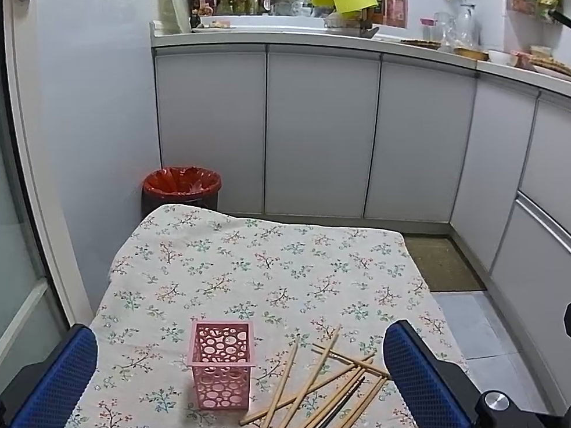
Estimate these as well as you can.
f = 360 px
The width across the pink basket at (219, 346) works out to 7 centimeters.
The pink basket at (219, 346) and the wooden chopstick at (287, 364) are 11 centimeters apart.
